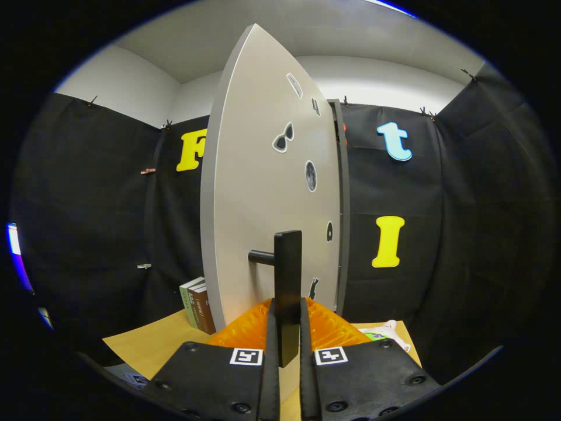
> Do you think pixel (152, 213) or pixel (366, 318) is closer to the camera?
pixel (366, 318)
> Need depth of pixel (415, 171) from the camera. Use cm. No need to be exact. Just the number.
90
> Could you estimate how far pixel (132, 183) is from the camera, in cm? No need to be exact. Just the number.
103
> please estimate depth for pixel (169, 176)
Use cm. No need to be exact. Just the number.
117
> please estimate depth for pixel (160, 96)
Use cm. No need to be exact. Just the number.
132
> What is the distance between the camera and pixel (364, 249), in cm? No need to be exact. Just the number.
99
